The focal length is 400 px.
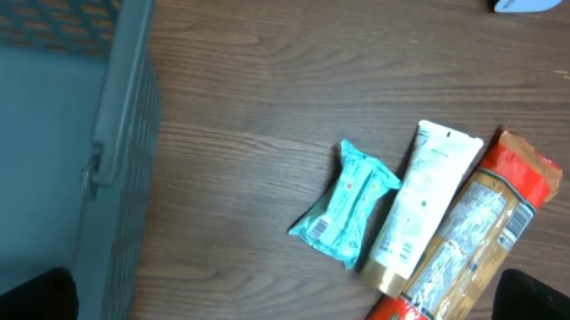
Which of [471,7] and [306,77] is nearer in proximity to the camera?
[306,77]

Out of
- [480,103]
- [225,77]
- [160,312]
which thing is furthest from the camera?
[480,103]

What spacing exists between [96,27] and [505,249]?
1.661 ft

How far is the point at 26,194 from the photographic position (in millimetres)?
424

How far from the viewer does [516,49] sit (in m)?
0.525

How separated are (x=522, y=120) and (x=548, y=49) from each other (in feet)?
0.356

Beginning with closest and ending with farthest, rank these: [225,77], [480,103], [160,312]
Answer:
[160,312] → [225,77] → [480,103]

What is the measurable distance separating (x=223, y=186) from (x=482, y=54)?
0.376 metres

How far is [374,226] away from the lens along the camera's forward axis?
47.5 cm

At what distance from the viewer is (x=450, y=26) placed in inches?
20.39

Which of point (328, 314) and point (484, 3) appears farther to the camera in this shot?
point (484, 3)

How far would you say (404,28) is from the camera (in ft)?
1.674

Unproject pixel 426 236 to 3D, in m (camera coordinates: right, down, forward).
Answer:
(0.159, 0.086, 0.450)

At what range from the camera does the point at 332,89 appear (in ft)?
1.609

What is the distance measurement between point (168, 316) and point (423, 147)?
0.352 meters

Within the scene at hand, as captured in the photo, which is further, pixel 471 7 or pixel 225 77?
pixel 471 7

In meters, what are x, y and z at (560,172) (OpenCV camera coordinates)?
(0.346, 0.016, 0.500)

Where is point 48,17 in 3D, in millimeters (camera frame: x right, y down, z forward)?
(-218, -131, 357)

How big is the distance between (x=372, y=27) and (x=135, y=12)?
379 mm

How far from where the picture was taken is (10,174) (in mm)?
424

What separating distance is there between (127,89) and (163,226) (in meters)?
0.291

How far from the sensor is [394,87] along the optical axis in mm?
500

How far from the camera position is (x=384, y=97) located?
497 millimetres
